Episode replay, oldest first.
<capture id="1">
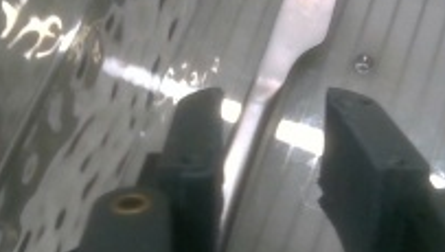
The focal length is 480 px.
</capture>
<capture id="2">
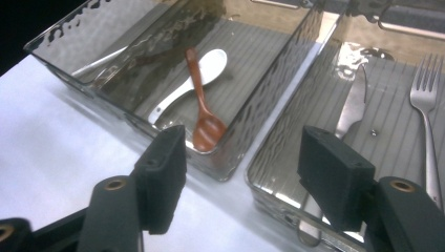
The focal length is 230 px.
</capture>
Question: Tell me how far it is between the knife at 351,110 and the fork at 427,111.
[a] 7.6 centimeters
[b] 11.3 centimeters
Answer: a

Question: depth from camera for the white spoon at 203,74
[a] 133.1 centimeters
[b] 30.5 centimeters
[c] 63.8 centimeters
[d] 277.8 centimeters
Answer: b

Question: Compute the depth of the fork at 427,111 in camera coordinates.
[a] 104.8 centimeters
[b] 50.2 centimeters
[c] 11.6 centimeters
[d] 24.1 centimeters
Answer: d

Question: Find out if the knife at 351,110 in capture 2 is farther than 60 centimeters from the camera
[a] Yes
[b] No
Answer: b

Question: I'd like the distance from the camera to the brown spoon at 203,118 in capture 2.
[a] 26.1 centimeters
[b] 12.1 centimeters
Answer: a

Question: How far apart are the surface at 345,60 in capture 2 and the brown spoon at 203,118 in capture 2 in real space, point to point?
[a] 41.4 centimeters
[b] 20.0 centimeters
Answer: b

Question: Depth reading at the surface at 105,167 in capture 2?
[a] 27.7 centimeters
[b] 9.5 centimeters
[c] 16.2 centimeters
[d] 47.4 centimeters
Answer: a

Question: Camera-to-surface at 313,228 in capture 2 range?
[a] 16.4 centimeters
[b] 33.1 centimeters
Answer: a

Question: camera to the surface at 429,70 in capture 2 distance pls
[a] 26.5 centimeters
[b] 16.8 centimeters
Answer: a

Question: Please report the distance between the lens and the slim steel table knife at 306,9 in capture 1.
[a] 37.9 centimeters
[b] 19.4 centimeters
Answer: b

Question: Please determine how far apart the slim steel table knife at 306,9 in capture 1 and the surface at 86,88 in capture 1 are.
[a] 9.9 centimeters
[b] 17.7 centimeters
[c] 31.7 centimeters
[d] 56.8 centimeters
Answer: a

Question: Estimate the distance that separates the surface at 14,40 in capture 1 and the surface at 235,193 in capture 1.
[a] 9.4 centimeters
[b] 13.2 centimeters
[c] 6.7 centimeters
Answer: a

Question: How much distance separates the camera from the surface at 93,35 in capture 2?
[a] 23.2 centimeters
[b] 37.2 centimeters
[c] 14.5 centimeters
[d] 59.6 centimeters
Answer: b

